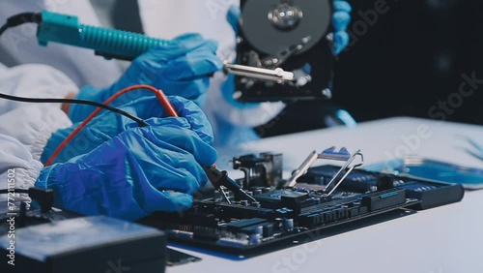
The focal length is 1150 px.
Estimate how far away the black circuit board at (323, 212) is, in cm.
87.9
